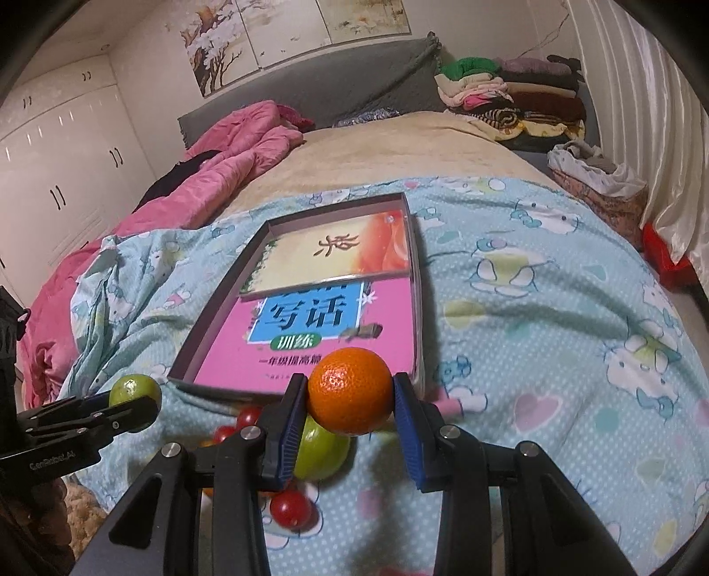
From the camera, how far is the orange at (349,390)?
4.1 inches
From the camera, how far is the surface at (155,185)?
45.4 inches
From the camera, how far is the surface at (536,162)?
39.3 inches
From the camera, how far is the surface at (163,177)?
46.3 inches
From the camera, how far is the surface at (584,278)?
6.8 inches
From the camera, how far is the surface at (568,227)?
10.0 inches
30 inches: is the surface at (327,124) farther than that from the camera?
yep
